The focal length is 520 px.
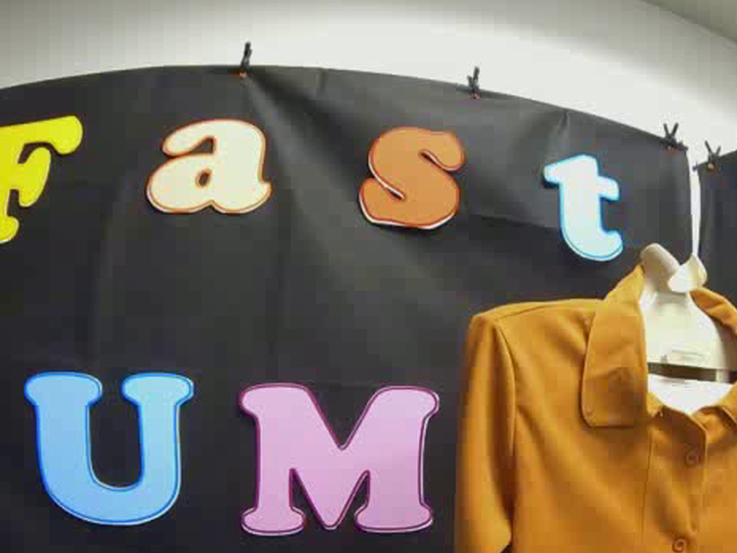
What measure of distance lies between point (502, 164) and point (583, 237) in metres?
0.260

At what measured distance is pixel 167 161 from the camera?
96.5 centimetres

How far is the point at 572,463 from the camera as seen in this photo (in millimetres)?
399

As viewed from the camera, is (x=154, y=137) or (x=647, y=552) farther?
(x=154, y=137)

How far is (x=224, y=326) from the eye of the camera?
909 mm

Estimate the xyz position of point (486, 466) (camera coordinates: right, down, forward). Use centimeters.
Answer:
(10.0, 18.2, 40.4)

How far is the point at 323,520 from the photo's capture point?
0.844 meters

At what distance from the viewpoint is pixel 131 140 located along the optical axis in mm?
959

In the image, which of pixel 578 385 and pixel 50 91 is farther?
pixel 50 91

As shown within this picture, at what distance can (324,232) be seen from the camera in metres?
1.001

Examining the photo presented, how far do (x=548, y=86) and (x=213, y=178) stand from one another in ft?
2.887

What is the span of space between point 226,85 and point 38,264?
0.561 metres

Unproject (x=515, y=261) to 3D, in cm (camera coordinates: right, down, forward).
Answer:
(30.3, -4.4, 106.3)

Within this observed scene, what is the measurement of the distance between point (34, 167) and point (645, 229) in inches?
54.88

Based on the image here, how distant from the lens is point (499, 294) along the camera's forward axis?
103.6 centimetres

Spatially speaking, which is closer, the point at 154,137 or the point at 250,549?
the point at 250,549

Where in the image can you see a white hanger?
(682, 317)

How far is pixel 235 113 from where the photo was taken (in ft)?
3.368
